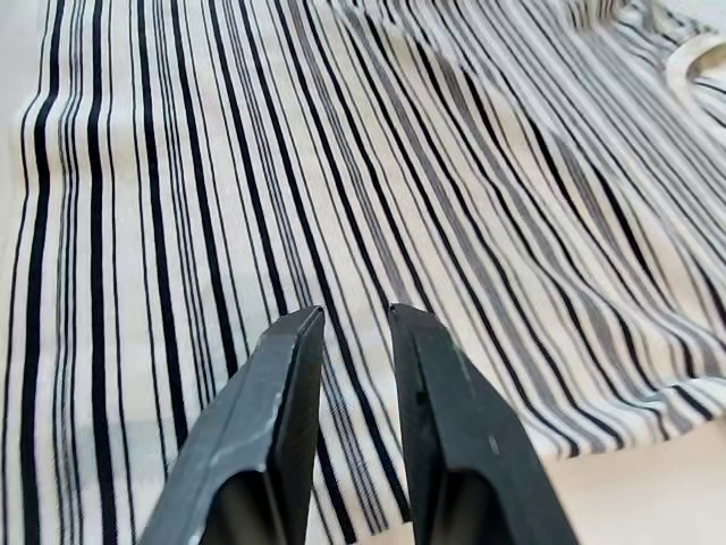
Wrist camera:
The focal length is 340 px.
camera depth of the spot at x=109, y=337 - 13.2 centimeters.
the spot at x=369, y=209 range from camera - 17.7 centimeters.
straight-line distance the spot at x=109, y=337 to the spot at x=112, y=302 - 1.5 centimeters.
foreground pick, the spot at x=566, y=368 vs the spot at x=607, y=195 - The spot at x=566, y=368.
